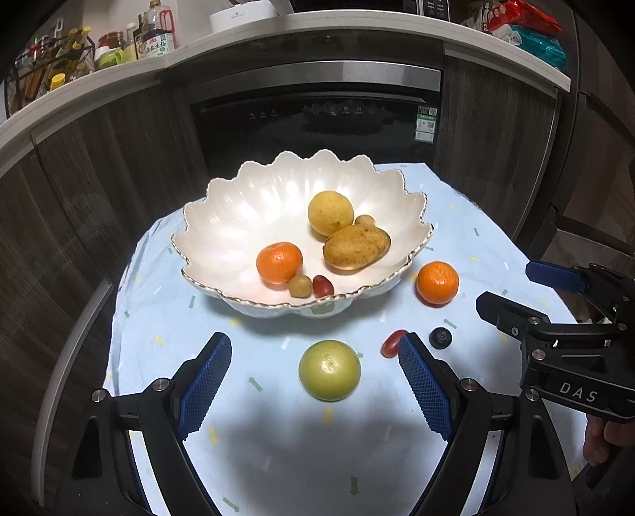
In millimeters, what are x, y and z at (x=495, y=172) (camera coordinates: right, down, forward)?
(440, -235, 434)

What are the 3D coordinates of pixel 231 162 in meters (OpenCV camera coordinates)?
(-0.217, -0.282, 0.575)

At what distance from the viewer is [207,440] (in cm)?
14.9

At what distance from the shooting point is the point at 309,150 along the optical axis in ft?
1.718

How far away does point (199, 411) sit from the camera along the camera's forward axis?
0.233 ft

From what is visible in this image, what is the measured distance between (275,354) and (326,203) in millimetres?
167

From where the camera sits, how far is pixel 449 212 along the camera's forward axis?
1.068 ft

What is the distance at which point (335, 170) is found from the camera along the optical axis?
1.128ft

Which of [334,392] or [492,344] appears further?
[492,344]

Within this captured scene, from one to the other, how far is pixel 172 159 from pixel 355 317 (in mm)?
588

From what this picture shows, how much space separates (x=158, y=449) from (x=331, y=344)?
0.143m

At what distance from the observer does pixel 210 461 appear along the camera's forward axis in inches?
5.33

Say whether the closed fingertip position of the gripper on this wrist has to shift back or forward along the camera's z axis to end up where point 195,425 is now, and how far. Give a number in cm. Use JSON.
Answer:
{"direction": "back", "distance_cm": 6.5}

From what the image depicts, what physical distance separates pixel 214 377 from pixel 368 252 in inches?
7.52

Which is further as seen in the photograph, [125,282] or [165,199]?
[165,199]

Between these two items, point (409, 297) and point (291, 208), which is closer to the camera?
point (409, 297)

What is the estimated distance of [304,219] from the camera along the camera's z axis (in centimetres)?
33.1

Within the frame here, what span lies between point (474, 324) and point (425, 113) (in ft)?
1.412

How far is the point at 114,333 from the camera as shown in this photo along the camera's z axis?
0.689 feet

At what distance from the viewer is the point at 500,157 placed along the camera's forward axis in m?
0.403

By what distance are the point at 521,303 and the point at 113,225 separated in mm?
684

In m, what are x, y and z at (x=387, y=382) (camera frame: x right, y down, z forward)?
(0.061, 0.093, 0.182)

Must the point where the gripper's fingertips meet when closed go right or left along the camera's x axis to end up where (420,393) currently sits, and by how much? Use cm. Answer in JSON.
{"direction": "right", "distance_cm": 4.3}

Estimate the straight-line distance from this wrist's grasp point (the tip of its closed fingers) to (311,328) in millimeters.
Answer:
96

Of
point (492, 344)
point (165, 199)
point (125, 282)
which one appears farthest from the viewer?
point (165, 199)

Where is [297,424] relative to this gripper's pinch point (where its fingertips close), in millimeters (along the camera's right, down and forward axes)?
(-13, 86, 32)

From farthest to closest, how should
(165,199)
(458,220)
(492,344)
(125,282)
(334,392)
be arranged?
(165,199) → (458,220) → (125,282) → (492,344) → (334,392)
